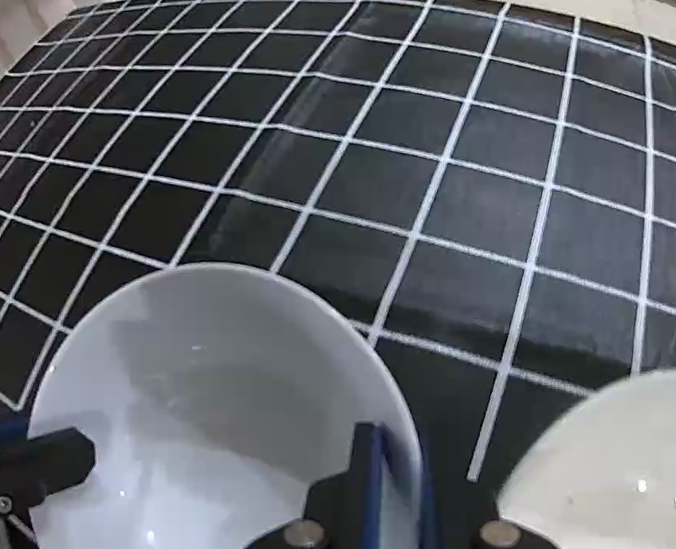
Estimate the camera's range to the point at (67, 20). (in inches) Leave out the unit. 16.8
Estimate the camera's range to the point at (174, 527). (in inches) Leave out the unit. 5.5
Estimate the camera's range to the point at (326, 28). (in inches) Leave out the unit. 12.1
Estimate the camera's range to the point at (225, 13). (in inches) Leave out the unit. 13.6
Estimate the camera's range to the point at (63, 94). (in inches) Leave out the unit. 13.2
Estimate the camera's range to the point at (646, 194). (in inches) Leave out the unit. 7.9
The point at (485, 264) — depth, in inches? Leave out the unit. 7.7
